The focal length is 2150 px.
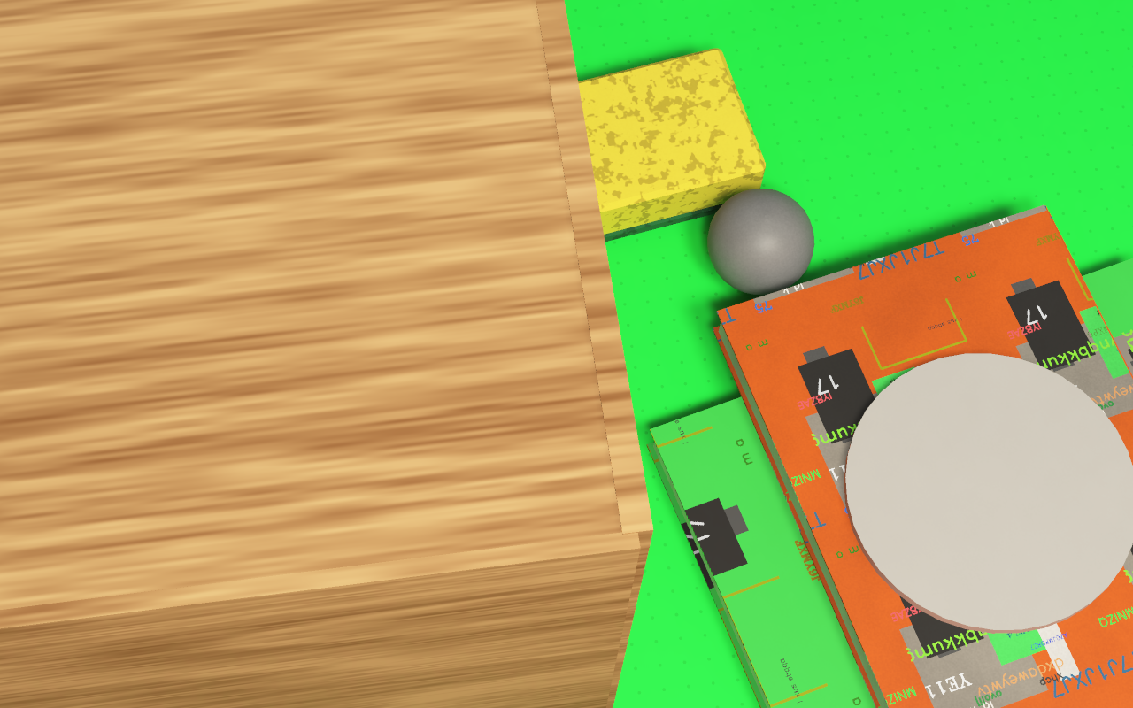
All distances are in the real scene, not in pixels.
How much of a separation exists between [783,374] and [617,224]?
0.091 metres

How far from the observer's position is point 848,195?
83.4 centimetres

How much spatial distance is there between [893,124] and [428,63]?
38.5 centimetres

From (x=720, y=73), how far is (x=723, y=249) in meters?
0.075

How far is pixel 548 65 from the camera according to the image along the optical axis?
0.499 m

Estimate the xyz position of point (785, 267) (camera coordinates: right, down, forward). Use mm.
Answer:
(80, -32, 787)

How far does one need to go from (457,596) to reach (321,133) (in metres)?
0.110

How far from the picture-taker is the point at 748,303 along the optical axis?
778 mm

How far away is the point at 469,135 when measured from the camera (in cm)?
49.1

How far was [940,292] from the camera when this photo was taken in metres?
0.783

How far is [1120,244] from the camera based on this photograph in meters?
0.830

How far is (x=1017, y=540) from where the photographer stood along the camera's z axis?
74.1cm

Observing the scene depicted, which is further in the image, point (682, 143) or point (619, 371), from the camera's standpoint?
point (682, 143)

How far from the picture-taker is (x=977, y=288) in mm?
784

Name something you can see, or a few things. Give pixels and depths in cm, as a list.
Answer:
- coaster [990,493]: 74.8 cm
- ball [760,241]: 78.2 cm

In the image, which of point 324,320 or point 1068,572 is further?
point 1068,572

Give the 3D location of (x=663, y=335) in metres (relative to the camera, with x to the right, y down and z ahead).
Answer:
(0.036, -0.007, 0.807)

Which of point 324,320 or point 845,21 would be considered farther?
point 845,21
